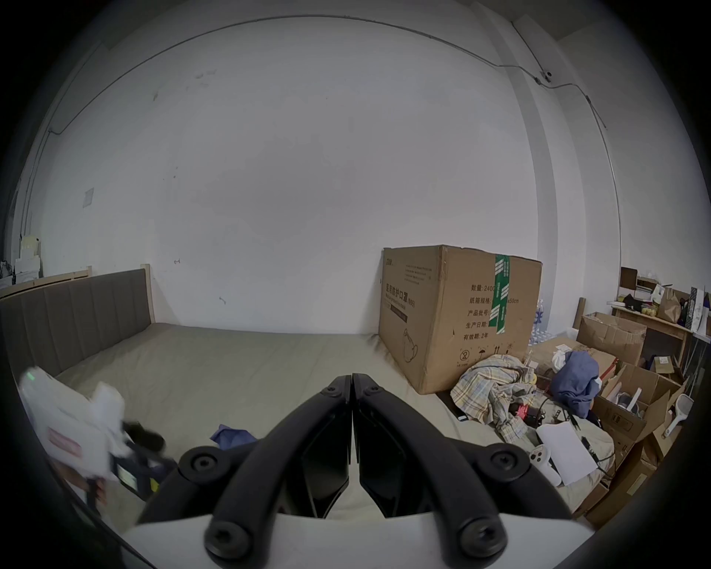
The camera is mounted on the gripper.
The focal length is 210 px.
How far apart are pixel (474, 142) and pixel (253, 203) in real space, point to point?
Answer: 1.543 meters.
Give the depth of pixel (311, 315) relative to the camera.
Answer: 1.164 meters.
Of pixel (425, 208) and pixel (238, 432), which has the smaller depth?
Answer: Pixel (238, 432).
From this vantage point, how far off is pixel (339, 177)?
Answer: 1.076 meters.
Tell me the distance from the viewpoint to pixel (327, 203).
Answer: 1.090 meters.
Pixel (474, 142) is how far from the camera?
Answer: 1.135 meters.
